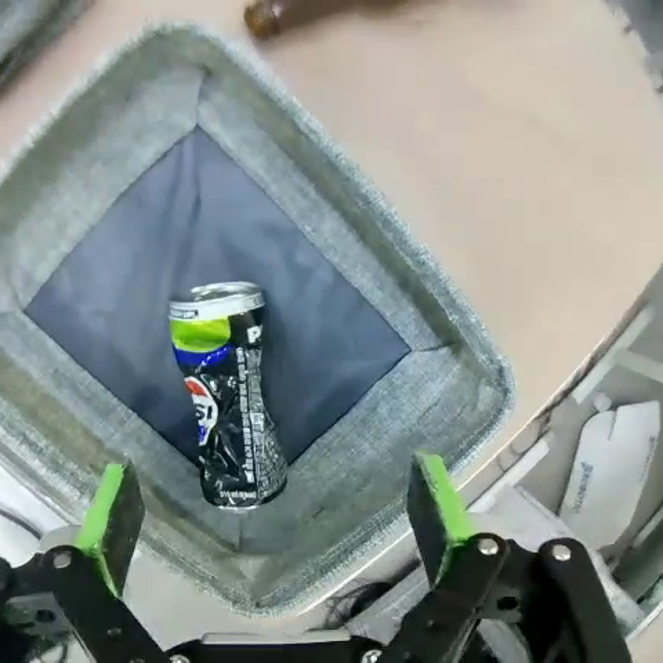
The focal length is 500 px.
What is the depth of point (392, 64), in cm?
29.0
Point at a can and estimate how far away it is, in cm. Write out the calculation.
Position in the image: (225, 395)
Opposite edges: (212, 283), (244, 511)
Apparent size = √((244 - 212)² + (511 - 283)²) = 230 px
True size ≈ 13.4 cm
Depth = focal length · true size / apparent size = 500 · 13.4 / 230 = 29.1 cm
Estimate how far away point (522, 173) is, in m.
0.32
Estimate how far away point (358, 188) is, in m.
0.23
